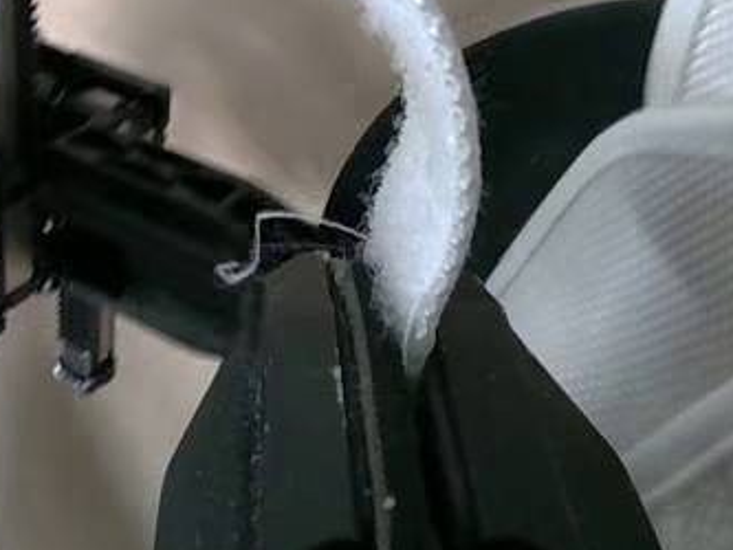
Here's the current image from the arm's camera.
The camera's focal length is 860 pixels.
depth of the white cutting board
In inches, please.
I'd need a view that shows the white cutting board, and this one doesn't.

I need to know if the surface at (569, 183) is closer than 2 in to the camera. True or false?
False.

Where along the depth axis is the surface at (318, 355), counting from the camera? In inches, please.
It's 2.8 in away.

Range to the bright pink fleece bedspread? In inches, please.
I can't answer that: there isn't a bright pink fleece bedspread in the photo.

